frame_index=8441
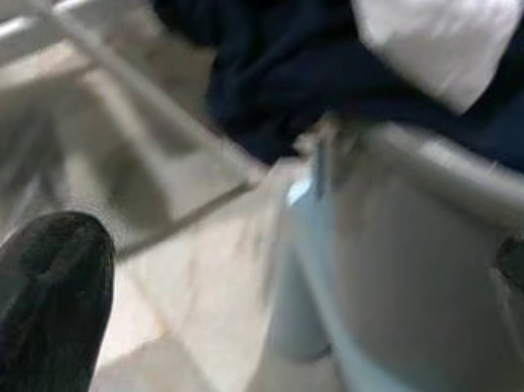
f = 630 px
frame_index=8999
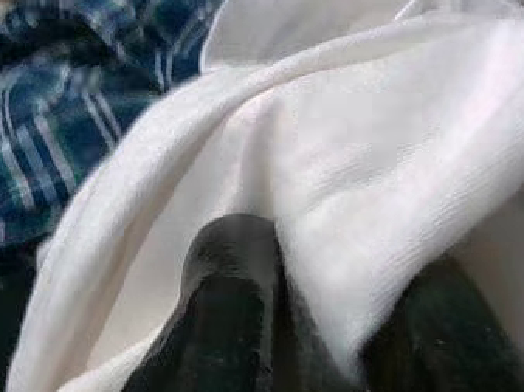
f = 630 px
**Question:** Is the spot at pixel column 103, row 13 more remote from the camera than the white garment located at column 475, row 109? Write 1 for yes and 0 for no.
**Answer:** 1

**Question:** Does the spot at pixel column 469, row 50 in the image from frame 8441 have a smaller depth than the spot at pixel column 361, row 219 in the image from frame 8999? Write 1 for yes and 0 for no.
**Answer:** 0

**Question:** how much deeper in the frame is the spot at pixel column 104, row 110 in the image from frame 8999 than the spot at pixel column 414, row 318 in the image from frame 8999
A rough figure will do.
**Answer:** 0.12 m

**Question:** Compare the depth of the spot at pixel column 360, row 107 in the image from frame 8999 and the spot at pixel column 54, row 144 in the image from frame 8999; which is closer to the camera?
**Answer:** The spot at pixel column 360, row 107 in the image from frame 8999

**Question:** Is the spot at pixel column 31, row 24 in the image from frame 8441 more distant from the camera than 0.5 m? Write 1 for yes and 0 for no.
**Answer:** 1

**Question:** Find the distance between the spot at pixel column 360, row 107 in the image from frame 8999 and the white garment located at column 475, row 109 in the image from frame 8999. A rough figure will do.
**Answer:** 0.02 m

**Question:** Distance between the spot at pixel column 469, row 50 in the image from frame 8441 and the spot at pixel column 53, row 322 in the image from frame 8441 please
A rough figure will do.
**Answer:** 0.26 m

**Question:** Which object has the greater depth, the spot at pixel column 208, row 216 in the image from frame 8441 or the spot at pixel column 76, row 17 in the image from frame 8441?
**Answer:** The spot at pixel column 208, row 216 in the image from frame 8441

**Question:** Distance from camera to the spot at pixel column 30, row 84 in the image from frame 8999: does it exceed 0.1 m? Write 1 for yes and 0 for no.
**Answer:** 1

